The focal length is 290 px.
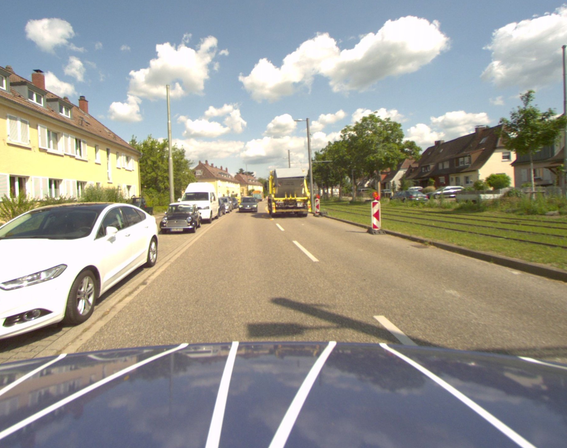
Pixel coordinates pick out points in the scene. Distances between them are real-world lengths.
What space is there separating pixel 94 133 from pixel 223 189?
53884mm

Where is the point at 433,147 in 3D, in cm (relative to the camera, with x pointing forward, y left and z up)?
(6003, -2787, 1496)

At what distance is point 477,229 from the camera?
41.3 feet

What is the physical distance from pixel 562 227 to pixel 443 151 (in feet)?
153

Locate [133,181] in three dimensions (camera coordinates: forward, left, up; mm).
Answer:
(25853, 14869, 4069)

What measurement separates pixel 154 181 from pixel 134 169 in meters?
7.50

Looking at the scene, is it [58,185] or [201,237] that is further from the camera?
[58,185]

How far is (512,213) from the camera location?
57.0ft

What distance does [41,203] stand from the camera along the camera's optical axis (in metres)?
13.4

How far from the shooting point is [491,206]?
19826mm

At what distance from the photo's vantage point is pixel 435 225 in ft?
48.4

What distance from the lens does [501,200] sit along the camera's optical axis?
18759 millimetres

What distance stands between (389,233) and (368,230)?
727mm

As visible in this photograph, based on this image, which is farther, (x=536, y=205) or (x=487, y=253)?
(x=536, y=205)

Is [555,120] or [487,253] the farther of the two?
[555,120]

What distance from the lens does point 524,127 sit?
17771 mm

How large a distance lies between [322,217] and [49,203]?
16215mm

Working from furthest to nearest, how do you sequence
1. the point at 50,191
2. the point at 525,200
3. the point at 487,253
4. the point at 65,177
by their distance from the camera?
1. the point at 525,200
2. the point at 65,177
3. the point at 50,191
4. the point at 487,253

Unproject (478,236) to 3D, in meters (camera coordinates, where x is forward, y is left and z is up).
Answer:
(11.19, -6.47, -0.35)

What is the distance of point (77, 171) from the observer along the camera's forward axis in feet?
55.3

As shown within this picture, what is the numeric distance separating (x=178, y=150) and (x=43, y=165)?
22.0 m

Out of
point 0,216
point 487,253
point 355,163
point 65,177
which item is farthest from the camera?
point 355,163

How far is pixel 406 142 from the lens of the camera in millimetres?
36051
